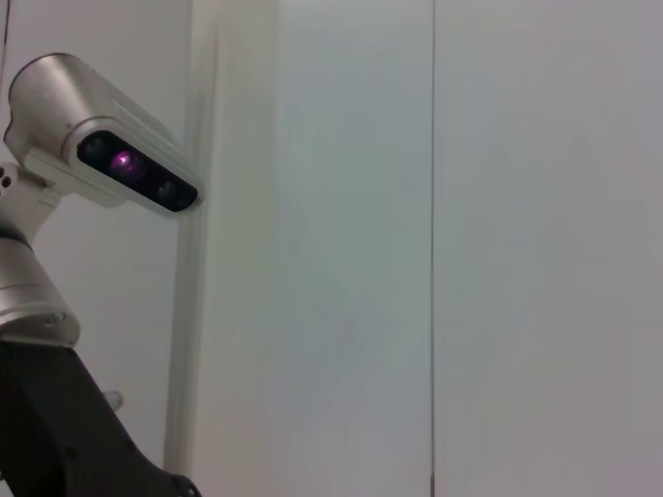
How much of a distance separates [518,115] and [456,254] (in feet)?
0.420

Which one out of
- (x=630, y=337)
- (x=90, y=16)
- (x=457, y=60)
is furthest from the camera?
(x=90, y=16)

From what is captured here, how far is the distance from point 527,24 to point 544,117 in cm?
8.1

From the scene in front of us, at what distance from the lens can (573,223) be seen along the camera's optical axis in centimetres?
45.0

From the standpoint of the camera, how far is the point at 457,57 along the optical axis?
0.573 meters

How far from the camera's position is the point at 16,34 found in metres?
1.106

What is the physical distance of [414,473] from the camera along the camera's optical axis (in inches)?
22.55

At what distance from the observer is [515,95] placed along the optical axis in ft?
1.667

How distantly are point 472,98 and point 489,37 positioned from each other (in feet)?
0.168

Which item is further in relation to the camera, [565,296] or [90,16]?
[90,16]

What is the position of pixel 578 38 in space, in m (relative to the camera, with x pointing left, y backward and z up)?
(-0.174, -0.460, 0.154)

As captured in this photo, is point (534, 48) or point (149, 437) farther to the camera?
point (149, 437)

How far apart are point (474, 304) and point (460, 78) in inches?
8.09

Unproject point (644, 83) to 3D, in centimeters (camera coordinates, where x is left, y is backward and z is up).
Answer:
(-20.3, -42.0, 11.1)

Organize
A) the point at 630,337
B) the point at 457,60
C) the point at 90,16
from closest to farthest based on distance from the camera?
the point at 630,337
the point at 457,60
the point at 90,16

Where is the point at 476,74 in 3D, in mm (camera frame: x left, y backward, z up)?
(-120, -549, 154)

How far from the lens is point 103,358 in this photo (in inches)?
49.55

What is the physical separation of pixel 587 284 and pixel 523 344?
0.070 metres

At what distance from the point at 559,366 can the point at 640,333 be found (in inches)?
2.41

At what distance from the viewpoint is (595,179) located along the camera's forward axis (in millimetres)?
440

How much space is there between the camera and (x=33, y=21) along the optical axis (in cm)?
110.6

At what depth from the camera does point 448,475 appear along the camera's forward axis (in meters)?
0.533
